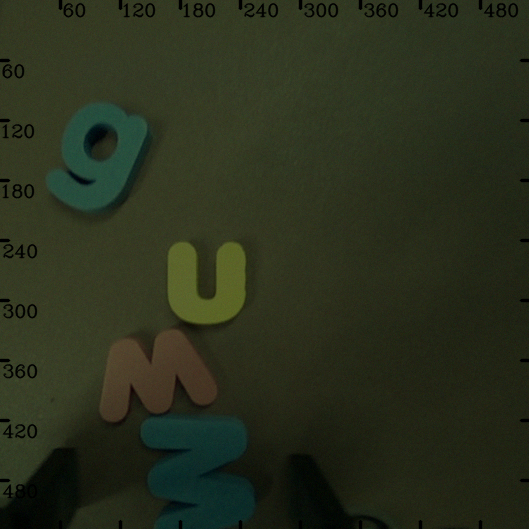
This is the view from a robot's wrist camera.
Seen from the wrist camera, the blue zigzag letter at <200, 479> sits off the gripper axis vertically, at 11 mm up.
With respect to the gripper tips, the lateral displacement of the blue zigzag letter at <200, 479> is 6 mm right.
